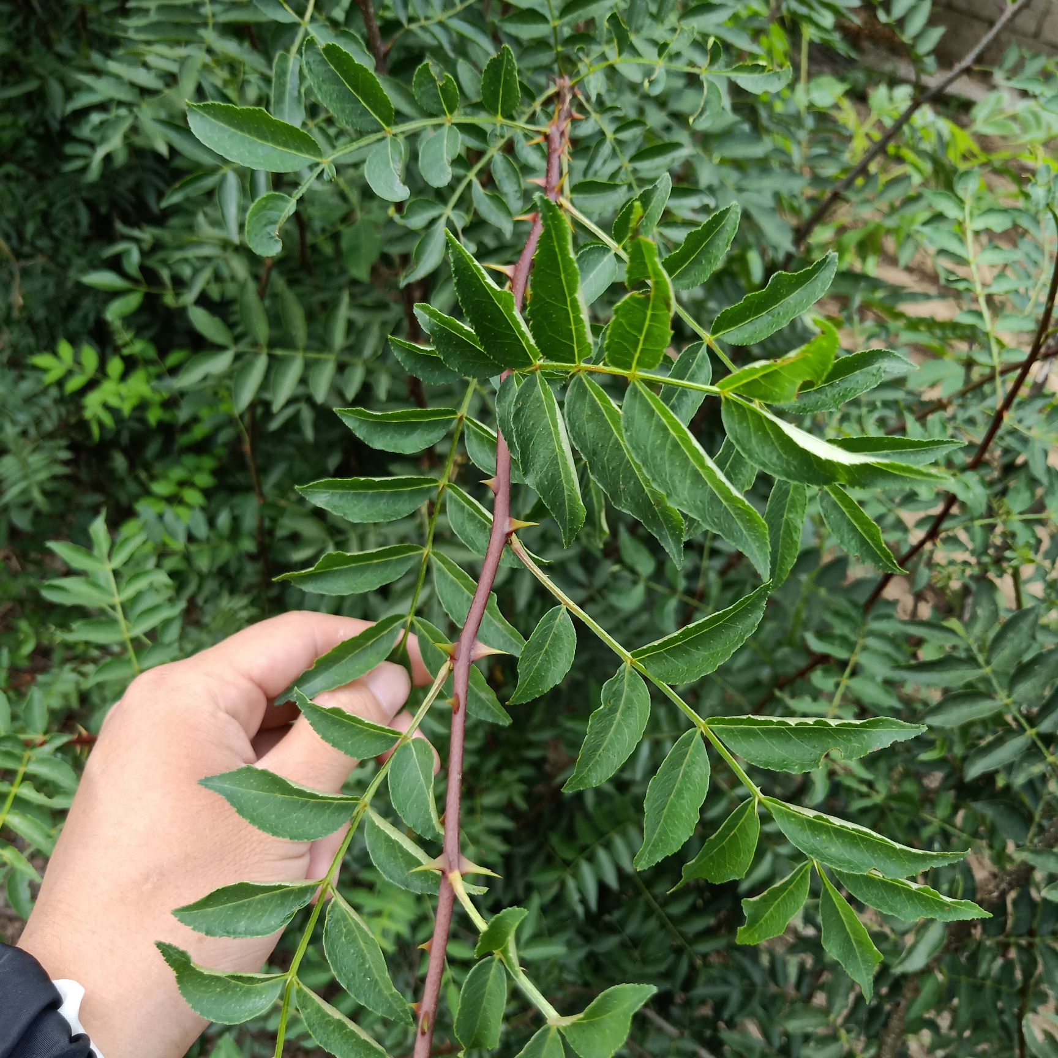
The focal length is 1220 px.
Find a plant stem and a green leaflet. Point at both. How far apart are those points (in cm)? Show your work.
Plant stem: pixel (634, 664), depth ≈ 36.4 cm
Green leaflet: pixel (807, 452), depth ≈ 28.1 cm
Gap across the image ≈ 6.7 cm
Depth gap = 36.4 - 28.1 = 8.3 cm
Straight-line distance = √(gap across the image² + depth gap²) = √(6.7² + 8.3²) = 10.7 cm
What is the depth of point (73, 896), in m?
0.494
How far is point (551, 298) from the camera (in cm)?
30.2
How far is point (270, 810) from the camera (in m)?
0.357
